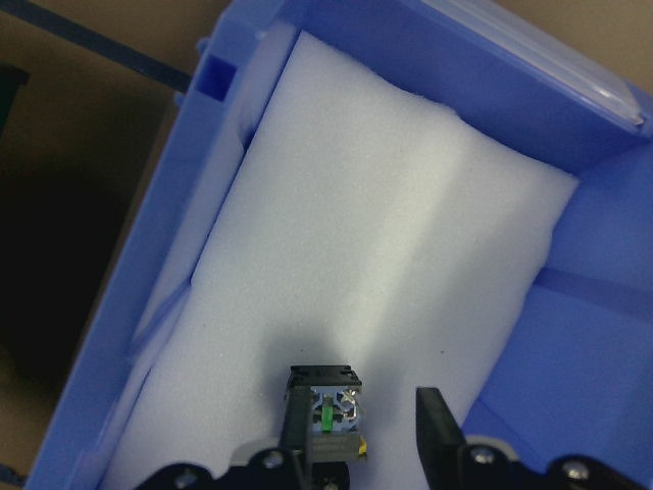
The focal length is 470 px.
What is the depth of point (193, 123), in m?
0.13
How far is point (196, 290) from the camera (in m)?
0.24
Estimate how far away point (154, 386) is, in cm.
24.1
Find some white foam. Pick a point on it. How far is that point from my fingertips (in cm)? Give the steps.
Where the fingertips would meet: at (363, 416), depth ≈ 16.0 cm
White foam: at (380, 239), depth ≈ 25.2 cm
Forward = object depth - fingertip depth = 25.2 - 16.0 = 9.2 cm
Right of the fingertips ≈ 1.6 cm
Down from the fingertips ≈ -6.1 cm
Total distance = sqrt(forward^2 + right^2 + down^2) = sqrt(9.2^2 + 1.6^2 + (-6.1)^2) = 11.2 cm
